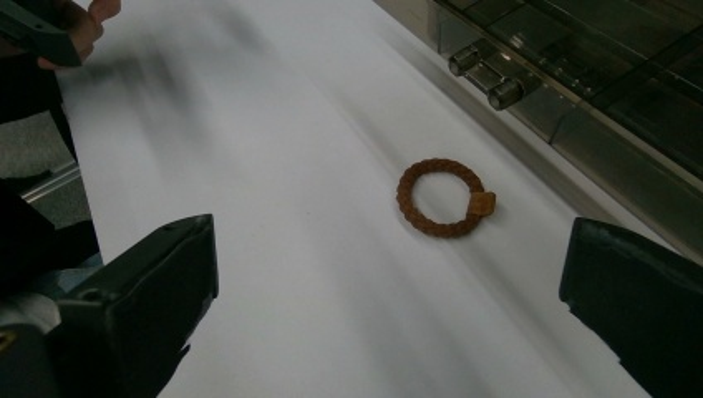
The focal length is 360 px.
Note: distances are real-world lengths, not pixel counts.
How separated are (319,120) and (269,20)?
0.14 meters

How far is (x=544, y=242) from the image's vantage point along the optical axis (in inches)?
7.83

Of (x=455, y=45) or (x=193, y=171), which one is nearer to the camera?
(x=455, y=45)

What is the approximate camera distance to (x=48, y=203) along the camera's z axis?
3.957 feet

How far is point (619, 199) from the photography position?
5.15 inches

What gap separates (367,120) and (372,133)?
13mm

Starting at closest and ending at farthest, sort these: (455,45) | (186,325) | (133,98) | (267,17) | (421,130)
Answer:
(186,325) → (455,45) → (421,130) → (133,98) → (267,17)

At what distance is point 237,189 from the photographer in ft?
0.82

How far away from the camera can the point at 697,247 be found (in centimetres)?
11.5

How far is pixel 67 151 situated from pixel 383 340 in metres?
1.59

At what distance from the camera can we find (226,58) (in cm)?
32.0

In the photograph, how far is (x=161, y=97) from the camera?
30.9 cm

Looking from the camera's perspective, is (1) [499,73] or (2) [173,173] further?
(2) [173,173]

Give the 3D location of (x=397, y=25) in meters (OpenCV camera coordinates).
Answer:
(0.039, -0.147, 0.305)

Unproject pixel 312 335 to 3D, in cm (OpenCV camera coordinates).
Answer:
(-2.1, 7.4, 19.5)

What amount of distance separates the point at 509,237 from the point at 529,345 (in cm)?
5.7

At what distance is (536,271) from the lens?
19.3 centimetres
